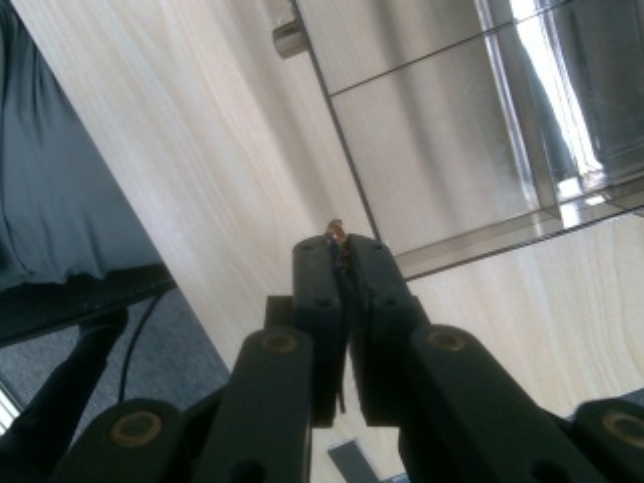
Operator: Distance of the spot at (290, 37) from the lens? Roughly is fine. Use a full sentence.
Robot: In this image, the depth of the spot at (290, 37) is roughly 0.15 m.
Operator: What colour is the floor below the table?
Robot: The floor is grey.
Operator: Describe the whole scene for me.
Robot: A dark two-fingered gripper reaches over a table with a wood-grain top, holding a small shiny brownish item between its tips. A transparent box with a small round knob sits on the table. Part of a seated person can be seen at the left, beside the table edge.
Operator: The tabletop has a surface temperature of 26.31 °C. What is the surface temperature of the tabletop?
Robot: 26.31 °C
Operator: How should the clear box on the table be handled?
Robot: Hold it gently by its sides and avoid scratching or knocking its clear walls.
